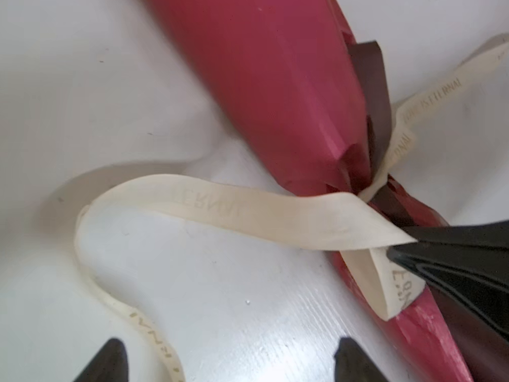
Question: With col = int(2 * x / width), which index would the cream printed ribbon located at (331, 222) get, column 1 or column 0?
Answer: Column 1

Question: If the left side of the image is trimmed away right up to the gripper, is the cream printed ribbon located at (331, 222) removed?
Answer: No

